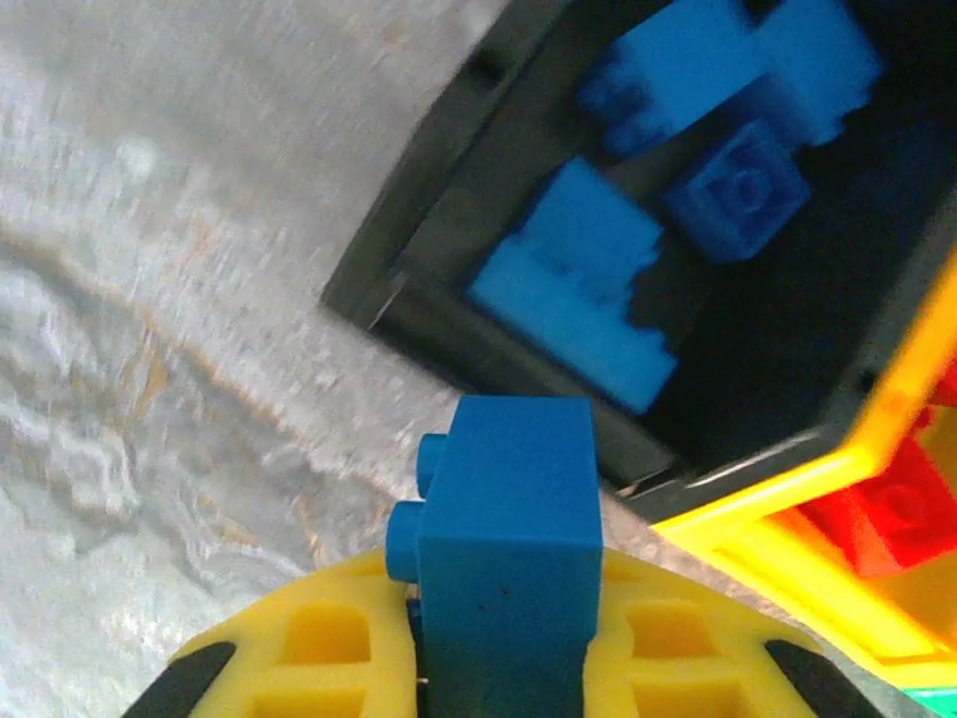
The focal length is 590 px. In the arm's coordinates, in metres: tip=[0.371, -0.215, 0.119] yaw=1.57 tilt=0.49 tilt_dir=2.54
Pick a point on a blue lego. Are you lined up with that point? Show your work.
Blue lego: at (500, 546)
Spot straight below the gripper: (494, 580)
Gap right in the picture ≈ -0.007 m
Gap up in the picture ≈ 0.015 m
Picture right, in the arm's axes = (cos(yaw), sin(yaw)) = (cos(1.57), sin(1.57)) = (0.001, 1.000)
Picture up, in the arm's axes = (-sin(yaw), cos(yaw)) = (-1.000, 0.001)
Move = gap right * picture right + gap up * picture up = -0.007 * (0.001, 1.000) + 0.015 * (-1.000, 0.001) = (-0.015, -0.007) m
Target = tip + move = (0.371, -0.215) + (-0.015, -0.007) = (0.356, -0.222) m
Length of the move = sqrt((-0.015)^2 + (-0.007)^2) = 0.017 m
Lined up (within 0.02 m)? 0.017 < 0.02, so yes
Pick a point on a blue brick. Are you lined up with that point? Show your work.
Blue brick: at (619, 358)
Spot straight below the gripper: (494, 580)
Gap right in the picture ≈ 0.058 m
Gap up in the picture ≈ 0.031 m
Picture right, in the arm's axes = (cos(yaw), sin(yaw)) = (cos(1.57), sin(1.57)) = (0.001, 1.000)
Picture up, in the arm's axes = (-sin(yaw), cos(yaw)) = (-1.000, 0.001)
Move = gap right * picture right + gap up * picture up = 0.058 * (0.001, 1.000) + 0.031 * (-1.000, 0.001) = (-0.031, 0.058) m
Target = tip + move = (0.371, -0.215) + (-0.031, 0.058) = (0.340, -0.157) m
Length of the move = sqrt((-0.031)^2 + 0.058^2) = 0.066 m
Lined up (within 0.02 m)? 0.066 >= 0.02, so no
